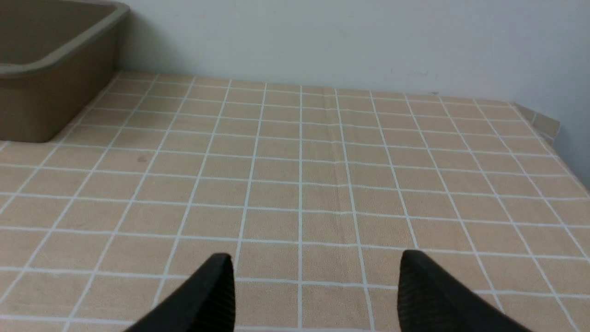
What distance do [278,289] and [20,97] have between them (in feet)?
0.92

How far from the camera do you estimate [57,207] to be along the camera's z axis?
0.34 metres

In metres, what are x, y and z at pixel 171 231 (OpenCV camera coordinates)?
(-0.103, 0.045, 0.327)

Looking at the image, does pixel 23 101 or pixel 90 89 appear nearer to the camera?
pixel 23 101

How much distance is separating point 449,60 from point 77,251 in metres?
0.48

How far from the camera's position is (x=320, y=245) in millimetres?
328

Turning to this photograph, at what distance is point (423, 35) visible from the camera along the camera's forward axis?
0.53 meters

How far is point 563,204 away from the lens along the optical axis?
39.9 centimetres

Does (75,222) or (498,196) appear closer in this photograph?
(75,222)

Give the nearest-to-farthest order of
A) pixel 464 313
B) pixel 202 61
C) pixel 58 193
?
pixel 464 313
pixel 58 193
pixel 202 61

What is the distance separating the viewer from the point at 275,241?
0.33 metres

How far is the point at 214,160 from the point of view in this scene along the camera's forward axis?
41.1 centimetres

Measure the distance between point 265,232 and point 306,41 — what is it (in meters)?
0.30

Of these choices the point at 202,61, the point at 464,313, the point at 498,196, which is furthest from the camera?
the point at 202,61

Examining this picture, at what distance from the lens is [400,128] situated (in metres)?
0.49

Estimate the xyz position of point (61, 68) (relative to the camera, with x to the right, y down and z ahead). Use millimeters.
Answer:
(-224, -97, 387)

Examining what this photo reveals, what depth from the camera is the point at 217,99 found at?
51.8 cm

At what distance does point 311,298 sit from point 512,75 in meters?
0.44

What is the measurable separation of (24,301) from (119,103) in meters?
0.28

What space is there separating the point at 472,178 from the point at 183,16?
0.39 metres

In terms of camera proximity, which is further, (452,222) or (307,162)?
(307,162)

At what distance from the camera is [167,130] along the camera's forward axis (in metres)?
0.45

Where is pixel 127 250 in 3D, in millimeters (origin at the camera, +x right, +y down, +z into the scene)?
(-129, 57, 308)
